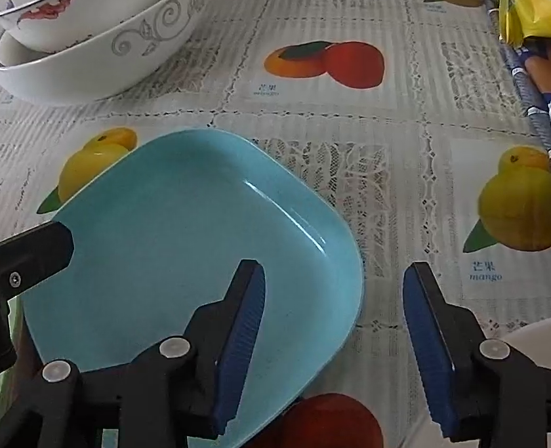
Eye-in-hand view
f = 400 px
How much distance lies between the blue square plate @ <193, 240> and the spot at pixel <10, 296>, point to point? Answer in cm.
I get 9.9 cm.
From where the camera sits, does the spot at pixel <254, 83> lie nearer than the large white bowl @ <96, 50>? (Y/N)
N
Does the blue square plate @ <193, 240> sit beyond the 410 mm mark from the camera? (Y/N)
N
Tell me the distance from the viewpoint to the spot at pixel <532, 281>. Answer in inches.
6.6 in or so.
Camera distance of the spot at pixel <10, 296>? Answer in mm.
Somewhere near 112 mm.
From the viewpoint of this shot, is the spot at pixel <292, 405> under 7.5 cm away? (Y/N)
N
